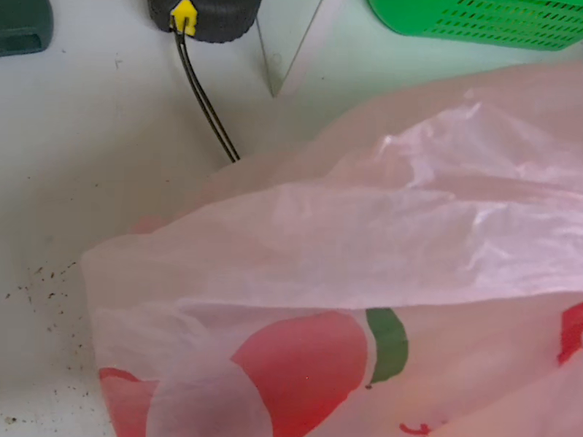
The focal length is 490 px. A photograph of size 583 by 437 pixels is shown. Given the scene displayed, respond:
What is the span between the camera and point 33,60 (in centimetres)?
29.7

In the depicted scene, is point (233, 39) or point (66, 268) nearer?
point (66, 268)

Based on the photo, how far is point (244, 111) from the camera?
0.325m

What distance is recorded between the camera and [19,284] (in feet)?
0.840

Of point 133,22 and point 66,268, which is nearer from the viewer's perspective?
point 66,268

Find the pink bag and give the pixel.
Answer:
(534, 224)

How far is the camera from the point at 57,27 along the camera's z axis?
1.009 ft

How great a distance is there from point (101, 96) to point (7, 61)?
4.9 centimetres

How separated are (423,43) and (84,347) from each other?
1.021 feet

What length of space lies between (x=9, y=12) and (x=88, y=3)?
50 mm

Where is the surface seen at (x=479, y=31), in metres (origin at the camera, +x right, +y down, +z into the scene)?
(0.139, -0.125, 0.373)

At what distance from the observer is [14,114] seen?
0.284 meters

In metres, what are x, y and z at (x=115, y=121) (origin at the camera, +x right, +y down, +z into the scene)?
(-0.100, -0.049, 0.299)

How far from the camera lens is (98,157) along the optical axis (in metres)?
0.289

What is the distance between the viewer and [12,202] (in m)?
0.268

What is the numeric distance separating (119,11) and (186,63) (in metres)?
0.053

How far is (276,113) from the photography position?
0.332 metres
